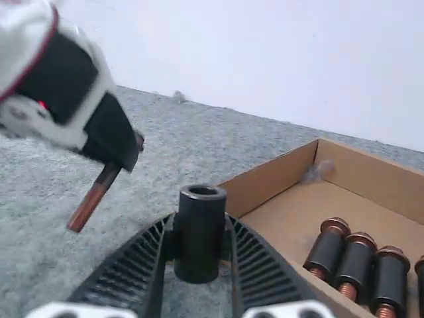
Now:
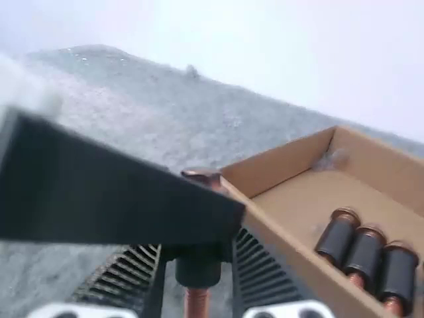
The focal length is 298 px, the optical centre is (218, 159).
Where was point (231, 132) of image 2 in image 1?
[220, 153]
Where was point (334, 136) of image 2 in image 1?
[318, 149]
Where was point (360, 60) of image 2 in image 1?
[337, 75]
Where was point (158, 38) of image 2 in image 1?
[143, 68]
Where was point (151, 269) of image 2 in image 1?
on the gripper
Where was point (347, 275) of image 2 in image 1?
[338, 286]
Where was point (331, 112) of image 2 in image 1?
[316, 126]
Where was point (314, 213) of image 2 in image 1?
[305, 226]
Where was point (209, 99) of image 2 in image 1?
[196, 122]
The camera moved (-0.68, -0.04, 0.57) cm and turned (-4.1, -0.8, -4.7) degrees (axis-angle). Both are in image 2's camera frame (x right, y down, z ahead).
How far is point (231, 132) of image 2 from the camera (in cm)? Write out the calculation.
In image 1: (220, 153)
Lens distortion: small
Corrected for the turn = (220, 153) rotated by (4.1, 0.8, 4.7) degrees = (226, 132)
Parallax in x = 226 - 231 = -5 px, too small to triangulate
Depth by eye ≈ 34.5 cm
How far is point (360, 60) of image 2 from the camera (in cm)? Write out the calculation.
In image 1: (337, 75)
Lens distortion: small
Corrected for the turn = (337, 75) rotated by (4.1, 0.8, 4.7) degrees = (352, 62)
Parallax in x = 352 - 360 = -8 px, too small to triangulate
Depth by eye ≈ 37.6 cm
